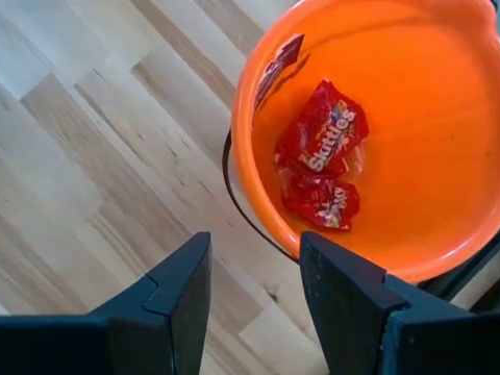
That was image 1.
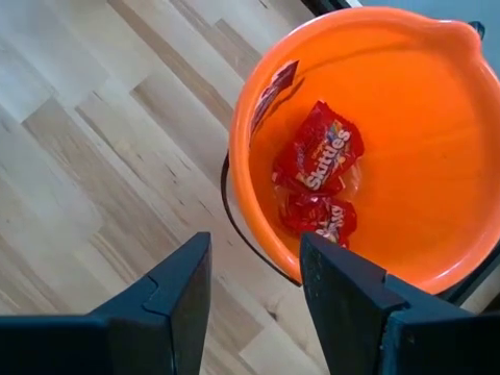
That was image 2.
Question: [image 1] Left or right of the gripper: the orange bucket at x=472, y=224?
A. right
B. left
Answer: A.

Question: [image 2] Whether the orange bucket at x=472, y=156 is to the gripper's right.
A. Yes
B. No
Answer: A.

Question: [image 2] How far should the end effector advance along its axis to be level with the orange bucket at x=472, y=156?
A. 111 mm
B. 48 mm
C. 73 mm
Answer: A.

